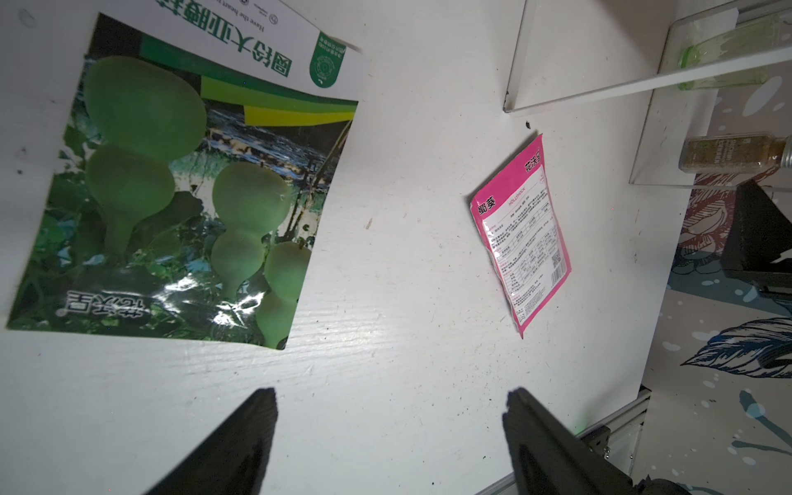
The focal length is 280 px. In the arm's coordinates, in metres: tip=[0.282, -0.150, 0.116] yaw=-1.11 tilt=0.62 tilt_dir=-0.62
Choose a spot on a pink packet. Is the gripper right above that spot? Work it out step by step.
Pink packet: pixel (512, 205)
Where the gripper would land: (306, 296)
Gap right in the picture ≈ 0.196 m
Gap up in the picture ≈ 0.049 m
Picture right, in the arm's axes = (cos(yaw), sin(yaw)) = (cos(-1.11), sin(-1.11)) = (0.445, -0.896)
Picture up, in the arm's axes = (-sin(yaw), cos(yaw)) = (0.896, 0.445)
Move = gap right · picture right + gap up · picture up = 0.196 · (0.445, -0.896) + 0.049 · (0.896, 0.445) = (0.131, -0.154) m
Goal = tip + move = (0.282, -0.150) + (0.131, -0.154) = (0.413, -0.304) m
Distance to move = √(0.131² + (-0.154)²) = 0.202 m
Lined up (within 0.02 m)? 0.202 ≥ 0.02, so no
